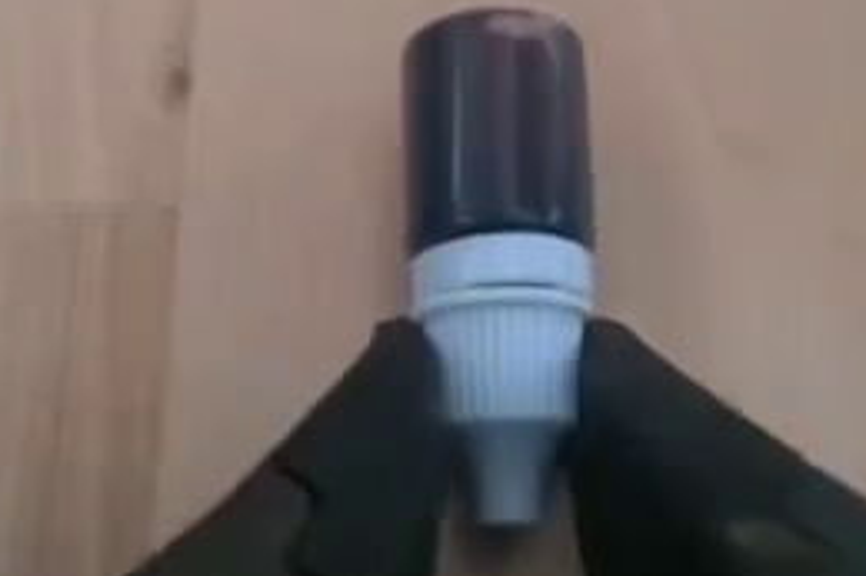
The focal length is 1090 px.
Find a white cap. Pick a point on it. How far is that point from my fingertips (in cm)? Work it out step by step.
Where the fingertips would meet: at (503, 402), depth ≈ 10.9 cm
White cap: at (497, 281), depth ≈ 9.8 cm
Forward = object depth − fingertip depth = 9.8 − 10.9 = -1.1 cm
Right of the fingertips ≈ -0.2 cm
Down from the fingertips ≈ -1.3 cm
Straight-line distance = √(forward² + right² + down²) = √((-1.1)² + (-0.2)² + (-1.3)²) = 1.7 cm
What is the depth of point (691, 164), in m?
0.119
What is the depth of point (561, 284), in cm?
10.0
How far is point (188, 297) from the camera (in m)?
0.116
